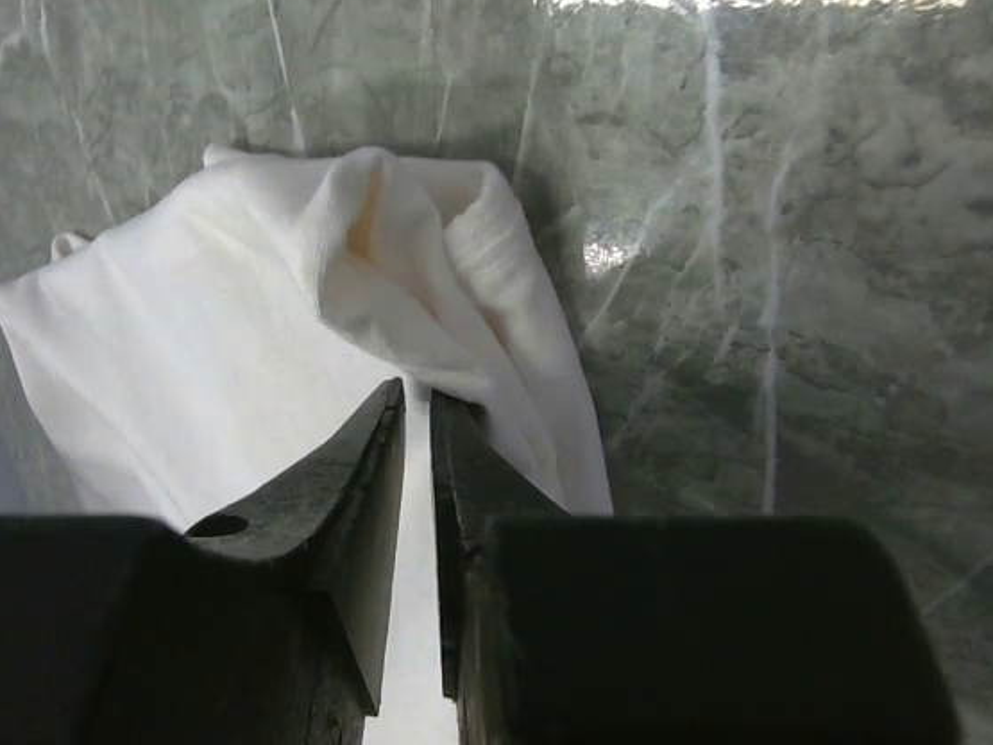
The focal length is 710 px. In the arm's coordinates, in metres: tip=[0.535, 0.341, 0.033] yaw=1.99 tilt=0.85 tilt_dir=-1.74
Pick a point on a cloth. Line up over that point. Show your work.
Cloth: at (195, 346)
Going straight down, the gripper lands at: (452, 379)
Error right in the image ~ -0.080 m
Error up in the image ~ -0.013 m (measured in the arm's xy plane; from this camera angle, the point appears above the landing spot)
Image right, in the arm's axes = (cos(yaw), sin(yaw)) = (cos(1.99), sin(1.99)) = (-0.407, 0.913)
Image up, in the arm's axes = (-sin(yaw), cos(yaw)) = (-0.913, -0.407)
Move = error right * image right + error up * image up = -0.080 * (-0.407, 0.913) + (-0.013) * (-0.913, -0.407) = (0.044, -0.068) m
Goal = tip + move = (0.535, 0.341) + (0.044, -0.068) = (0.579, 0.273) m
Length of the move = sqrt(0.044**2 + (-0.068)**2) = 0.081 m
Lined up to begin with (within 0.02 m)? 0.081 >= 0.02, so no
